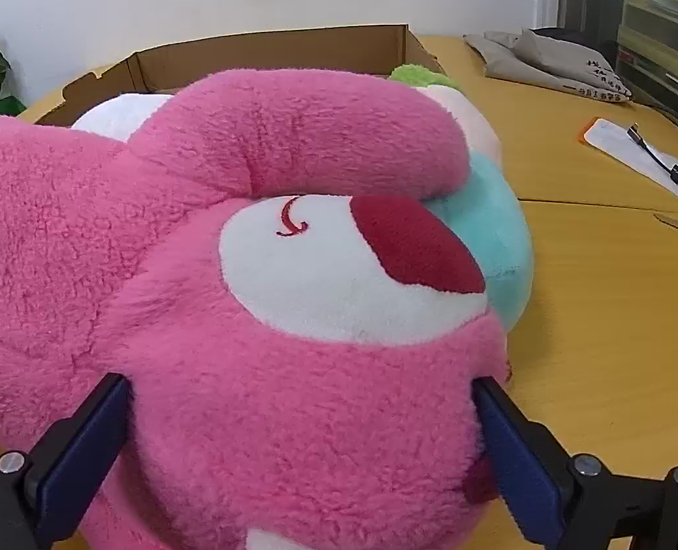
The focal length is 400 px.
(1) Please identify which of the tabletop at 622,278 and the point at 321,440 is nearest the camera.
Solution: the point at 321,440
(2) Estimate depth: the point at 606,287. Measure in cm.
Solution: roughly 24.8 centimeters
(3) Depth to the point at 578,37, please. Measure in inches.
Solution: roughly 27.4 inches
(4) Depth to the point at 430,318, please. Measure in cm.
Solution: roughly 10.9 centimeters
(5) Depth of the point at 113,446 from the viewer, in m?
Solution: roughly 0.090 meters
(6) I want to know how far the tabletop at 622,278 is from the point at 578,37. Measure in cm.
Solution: roughly 78.9 centimeters
